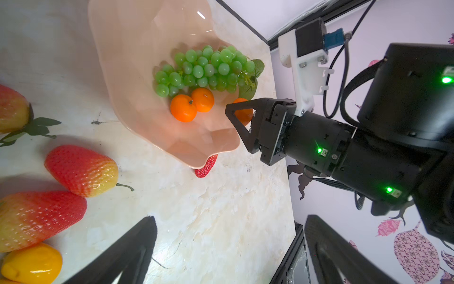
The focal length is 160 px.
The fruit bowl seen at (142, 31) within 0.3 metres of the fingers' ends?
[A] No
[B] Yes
B
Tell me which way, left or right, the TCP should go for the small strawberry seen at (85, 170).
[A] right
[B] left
B
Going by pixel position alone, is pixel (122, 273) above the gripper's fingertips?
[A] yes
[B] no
B
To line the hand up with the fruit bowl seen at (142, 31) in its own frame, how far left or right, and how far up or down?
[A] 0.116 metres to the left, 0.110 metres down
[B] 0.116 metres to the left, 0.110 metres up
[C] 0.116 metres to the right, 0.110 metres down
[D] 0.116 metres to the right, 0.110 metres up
B
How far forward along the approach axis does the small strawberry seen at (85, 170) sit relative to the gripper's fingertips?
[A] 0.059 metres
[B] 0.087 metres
A
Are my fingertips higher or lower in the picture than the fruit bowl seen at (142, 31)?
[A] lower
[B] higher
A
